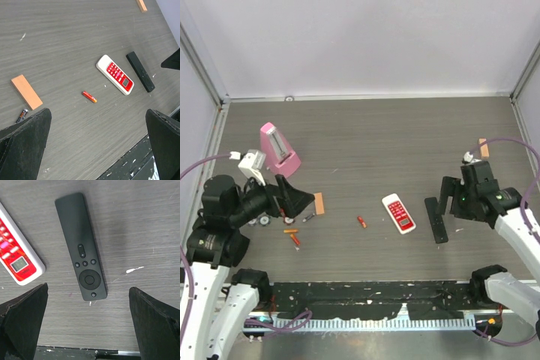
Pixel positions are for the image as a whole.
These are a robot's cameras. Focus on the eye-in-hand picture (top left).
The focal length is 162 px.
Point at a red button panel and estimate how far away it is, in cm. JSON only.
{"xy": [115, 74], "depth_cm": 48.0}
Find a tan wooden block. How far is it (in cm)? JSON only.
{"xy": [26, 92], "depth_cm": 33.4}
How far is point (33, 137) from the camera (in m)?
0.102
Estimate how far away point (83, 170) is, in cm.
36.6
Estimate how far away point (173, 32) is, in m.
0.792
